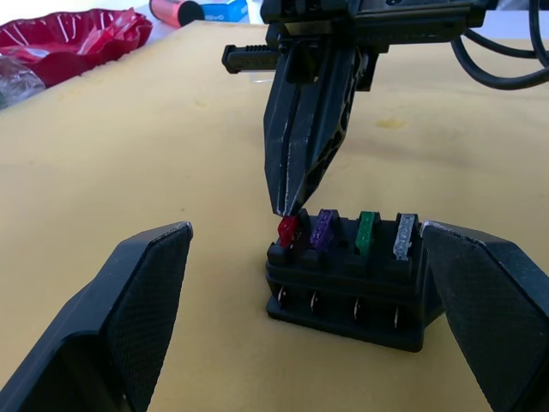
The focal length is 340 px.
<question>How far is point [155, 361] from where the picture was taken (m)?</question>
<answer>around 0.073 metres</answer>
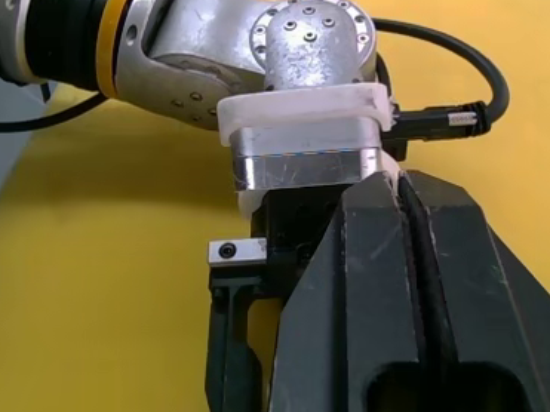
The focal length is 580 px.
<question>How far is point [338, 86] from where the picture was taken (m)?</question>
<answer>around 0.186 metres</answer>
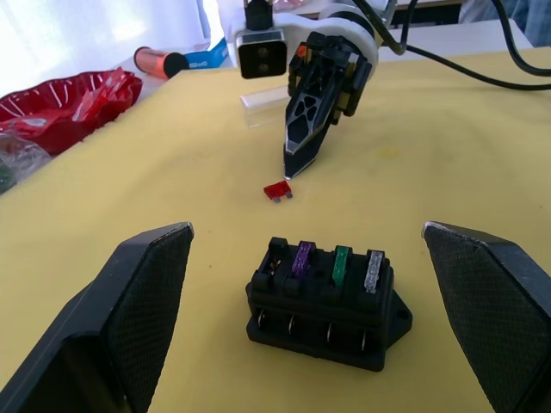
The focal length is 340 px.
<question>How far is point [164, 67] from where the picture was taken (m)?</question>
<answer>around 0.589 metres</answer>
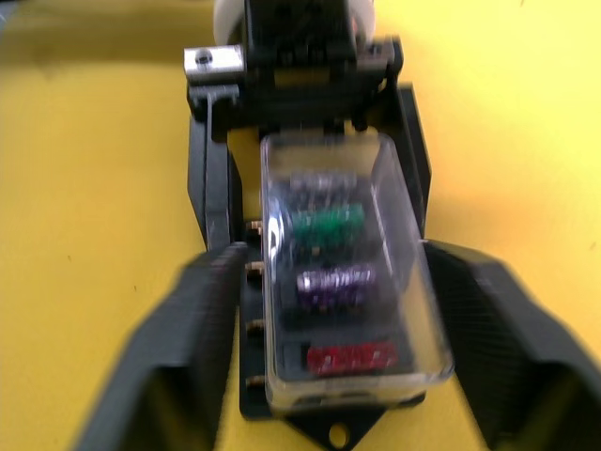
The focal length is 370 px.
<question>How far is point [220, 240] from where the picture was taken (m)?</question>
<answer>around 0.111 metres</answer>
